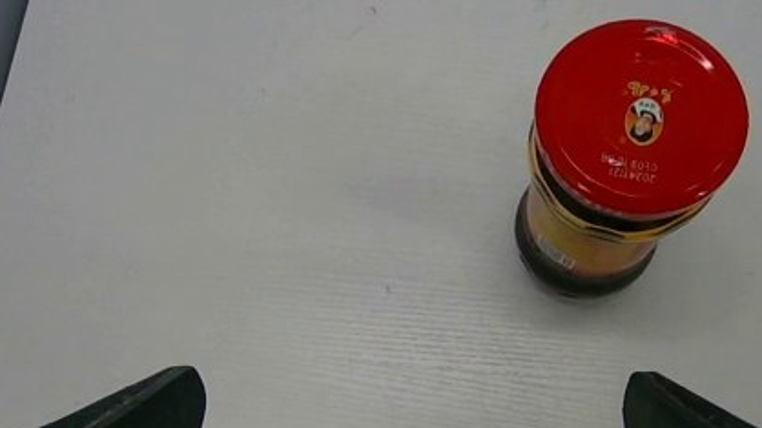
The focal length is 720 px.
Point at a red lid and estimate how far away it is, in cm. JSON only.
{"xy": [642, 119], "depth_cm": 21.3}
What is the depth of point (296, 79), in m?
0.370
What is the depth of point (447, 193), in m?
0.353
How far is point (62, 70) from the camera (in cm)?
37.8
